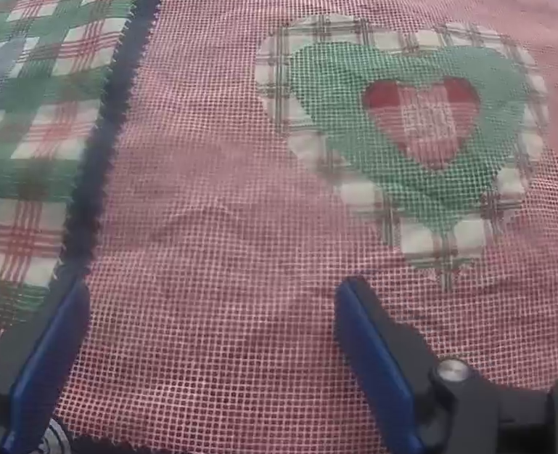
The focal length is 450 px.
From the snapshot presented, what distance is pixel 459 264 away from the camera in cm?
13.2

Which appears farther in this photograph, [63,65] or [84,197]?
[63,65]

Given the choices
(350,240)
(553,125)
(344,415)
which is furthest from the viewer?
(553,125)

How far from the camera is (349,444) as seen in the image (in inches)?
4.36

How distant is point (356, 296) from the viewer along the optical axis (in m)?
0.108

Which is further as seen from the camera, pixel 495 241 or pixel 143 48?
pixel 143 48

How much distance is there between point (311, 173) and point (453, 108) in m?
0.063

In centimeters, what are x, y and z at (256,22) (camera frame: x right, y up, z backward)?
(-0.8, 8.9, -18.0)

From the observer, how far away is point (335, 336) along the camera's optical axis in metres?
0.121

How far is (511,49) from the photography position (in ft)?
0.576

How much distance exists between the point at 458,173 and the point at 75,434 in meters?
0.145

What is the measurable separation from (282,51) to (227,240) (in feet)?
0.277

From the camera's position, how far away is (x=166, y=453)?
0.355ft

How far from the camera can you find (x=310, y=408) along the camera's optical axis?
115mm

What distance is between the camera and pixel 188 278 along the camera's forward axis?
130 mm

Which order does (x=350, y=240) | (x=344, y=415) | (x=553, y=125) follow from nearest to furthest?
(x=344, y=415) → (x=350, y=240) → (x=553, y=125)

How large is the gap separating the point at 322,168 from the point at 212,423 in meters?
0.087

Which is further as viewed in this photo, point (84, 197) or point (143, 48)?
point (143, 48)

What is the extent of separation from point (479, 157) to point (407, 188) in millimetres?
31

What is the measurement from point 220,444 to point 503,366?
0.273ft

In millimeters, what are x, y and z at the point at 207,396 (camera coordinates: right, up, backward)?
(-18, -47, -115)

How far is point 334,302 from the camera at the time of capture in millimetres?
128

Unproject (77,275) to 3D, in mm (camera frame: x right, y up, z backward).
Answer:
(-63, -17, -131)
